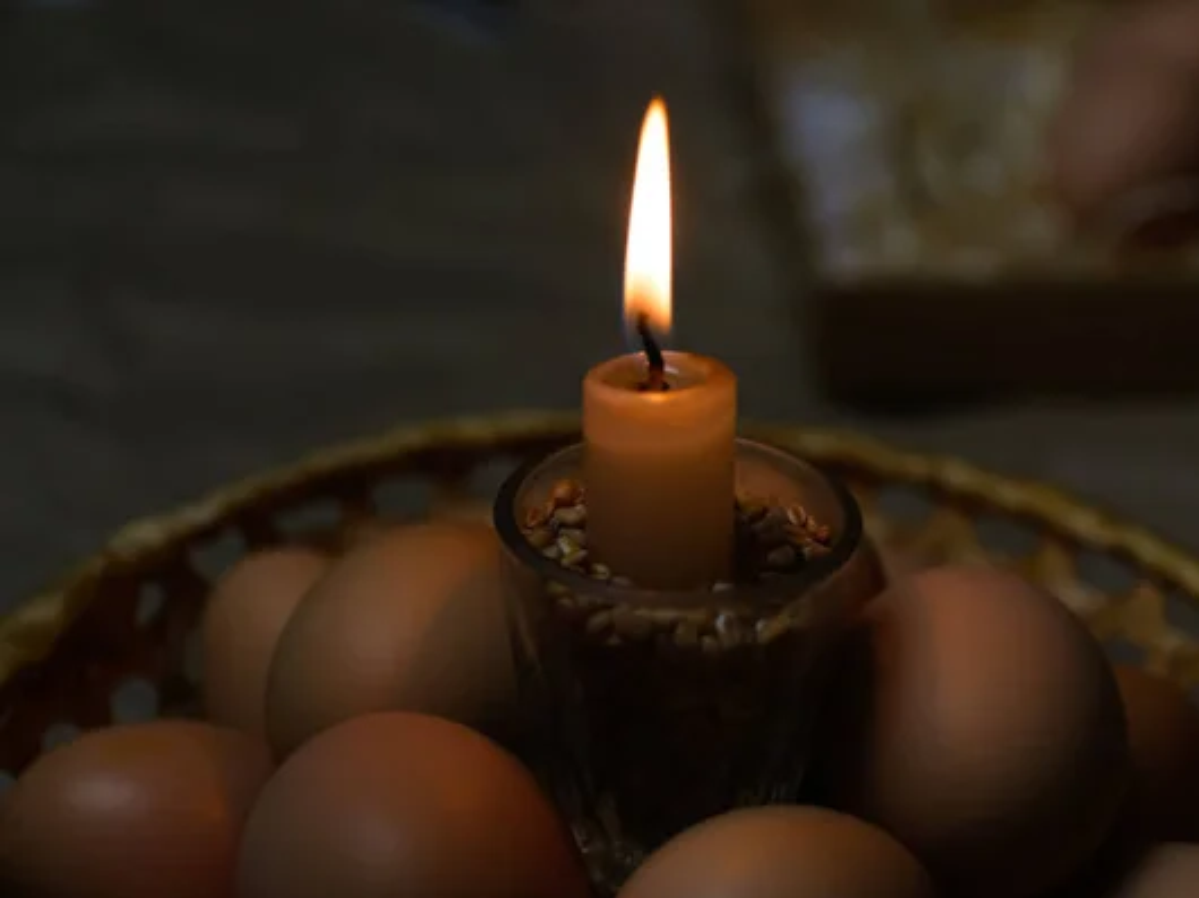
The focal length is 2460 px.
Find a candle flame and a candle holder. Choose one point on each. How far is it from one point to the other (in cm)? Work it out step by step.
Candle flame: pixel (650, 227), depth ≈ 33.7 cm
Candle holder: pixel (677, 657), depth ≈ 32.8 cm
Difference across the image ≈ 5.8 cm
Depth difference = 33.7 − 32.8 = 0.9 cm
Straight-line distance = √(difference across the image² + depth difference²) = √(5.8² + 0.9²) = 5.9 cm
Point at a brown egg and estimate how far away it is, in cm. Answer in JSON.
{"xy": [982, 731], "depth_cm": 33.2}
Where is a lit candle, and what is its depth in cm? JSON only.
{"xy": [657, 419], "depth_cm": 32.2}
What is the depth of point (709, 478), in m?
0.33
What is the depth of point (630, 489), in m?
0.33
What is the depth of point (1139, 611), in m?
0.41
